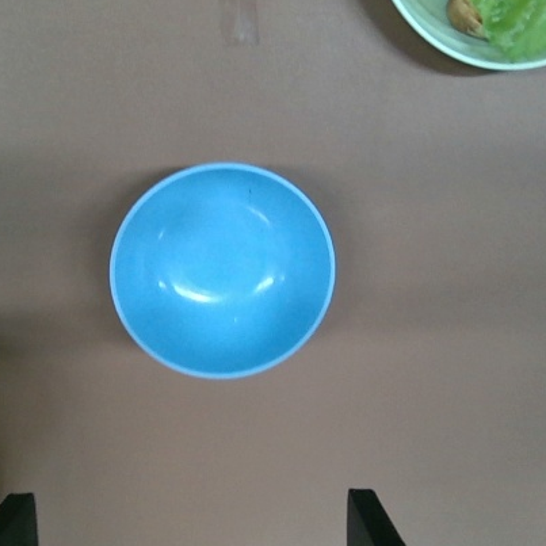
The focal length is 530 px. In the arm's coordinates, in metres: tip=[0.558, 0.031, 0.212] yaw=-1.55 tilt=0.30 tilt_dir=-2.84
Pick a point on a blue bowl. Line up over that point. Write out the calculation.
Blue bowl: pixel (221, 266)
Where the gripper would land: (185, 284)
Offset right in the picture ≈ 0.024 m
Offset up in the picture ≈ 0.011 m
Picture right, in the arm's axes = (cos(yaw), sin(yaw)) = (cos(-1.55), sin(-1.55)) = (0.021, -1.000)
Picture up, in the arm's axes = (-sin(yaw), cos(yaw)) = (1.000, 0.021)
Move = offset right × picture right + offset up × picture up = 0.024 × (0.021, -1.000) + 0.011 × (1.000, 0.021) = (0.012, -0.024) m
Goal = tip + move = (0.558, 0.031) + (0.012, -0.024) = (0.570, 0.007) m
Distance to move = √(0.012² + (-0.024)²) = 0.027 m
Lined up before moving (within 0.02 m)? 0.027 ≥ 0.02, so no
